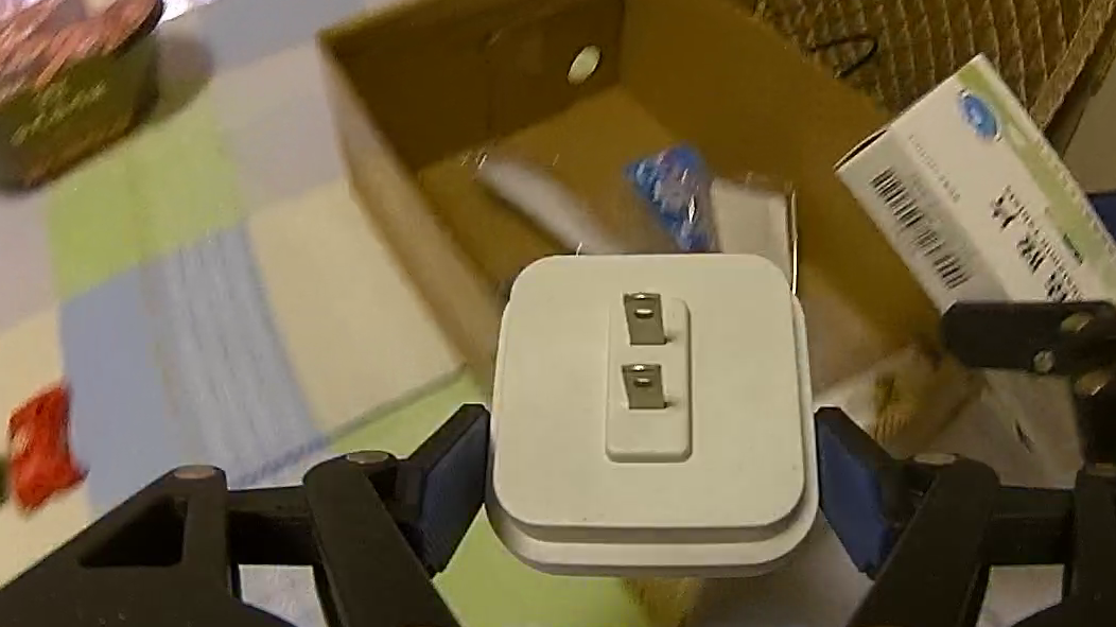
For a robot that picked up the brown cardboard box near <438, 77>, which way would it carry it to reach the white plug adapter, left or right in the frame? Right
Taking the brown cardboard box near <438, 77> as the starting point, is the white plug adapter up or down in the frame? Down
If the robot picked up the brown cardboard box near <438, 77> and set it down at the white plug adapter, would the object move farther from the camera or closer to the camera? Closer
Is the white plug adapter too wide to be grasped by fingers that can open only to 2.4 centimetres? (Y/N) Y
